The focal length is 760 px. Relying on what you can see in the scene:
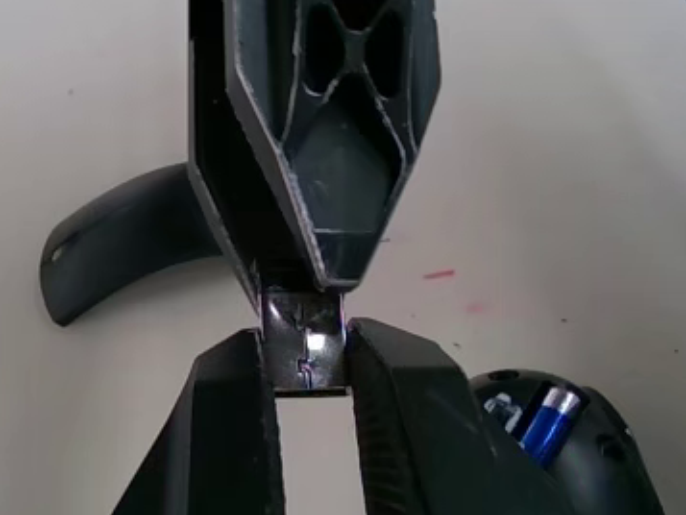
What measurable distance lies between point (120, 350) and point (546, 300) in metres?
0.160

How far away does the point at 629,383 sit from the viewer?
253 mm

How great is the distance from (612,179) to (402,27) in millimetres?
228

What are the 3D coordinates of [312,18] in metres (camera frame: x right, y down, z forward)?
(-0.004, -0.029, 0.092)

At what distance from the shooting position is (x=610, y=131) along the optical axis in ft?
1.037

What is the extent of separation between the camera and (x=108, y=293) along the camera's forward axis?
0.984ft

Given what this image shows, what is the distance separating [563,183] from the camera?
0.304 m

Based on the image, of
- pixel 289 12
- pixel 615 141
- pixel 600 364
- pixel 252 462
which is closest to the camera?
pixel 252 462

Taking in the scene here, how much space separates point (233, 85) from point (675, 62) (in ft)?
0.944

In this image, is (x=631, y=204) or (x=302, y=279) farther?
(x=631, y=204)

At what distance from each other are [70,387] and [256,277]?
8.16 inches

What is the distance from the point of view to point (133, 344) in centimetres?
28.9

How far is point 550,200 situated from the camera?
300 millimetres

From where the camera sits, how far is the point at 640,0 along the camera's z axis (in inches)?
14.25

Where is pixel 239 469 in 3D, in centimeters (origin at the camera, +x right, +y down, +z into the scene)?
(-0.9, 1.9, 6.7)

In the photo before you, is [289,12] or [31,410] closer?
[289,12]

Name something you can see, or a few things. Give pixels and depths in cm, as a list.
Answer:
- receiver [304, 341]: 9.6 cm
- blue battery [544, 427]: 22.3 cm

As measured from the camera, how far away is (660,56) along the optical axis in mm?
338
